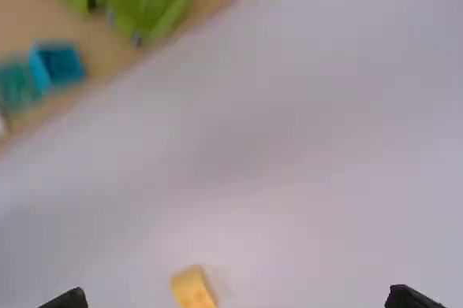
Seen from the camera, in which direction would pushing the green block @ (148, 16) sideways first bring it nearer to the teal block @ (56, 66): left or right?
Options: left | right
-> left
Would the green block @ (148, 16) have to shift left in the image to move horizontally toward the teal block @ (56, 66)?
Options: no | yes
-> yes
